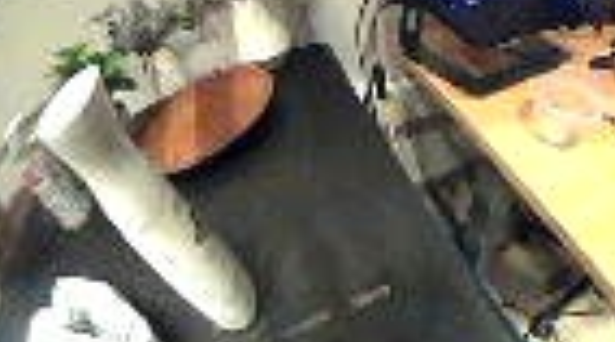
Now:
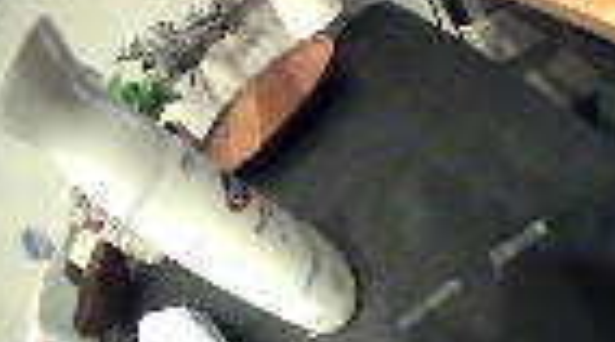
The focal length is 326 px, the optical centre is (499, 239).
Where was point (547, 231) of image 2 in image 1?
[392, 294]
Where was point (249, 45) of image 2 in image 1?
[200, 42]
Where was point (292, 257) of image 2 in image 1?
[224, 278]
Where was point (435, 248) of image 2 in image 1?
[315, 285]
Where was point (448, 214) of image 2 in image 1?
[330, 266]
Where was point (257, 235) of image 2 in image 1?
[207, 261]
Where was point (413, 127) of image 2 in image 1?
[319, 189]
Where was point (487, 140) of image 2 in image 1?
[368, 218]
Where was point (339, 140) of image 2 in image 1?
[259, 179]
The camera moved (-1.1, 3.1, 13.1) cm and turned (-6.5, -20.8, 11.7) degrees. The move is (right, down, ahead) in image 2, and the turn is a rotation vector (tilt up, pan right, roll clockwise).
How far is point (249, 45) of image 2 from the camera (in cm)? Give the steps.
In image 1: (200, 42)
Lens distortion: too large to triangulate
Estimated depth ≈ 47.7 cm
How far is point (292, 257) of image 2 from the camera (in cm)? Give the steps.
In image 1: (224, 278)
Lens distortion: too large to triangulate
Estimated depth ≈ 17.4 cm
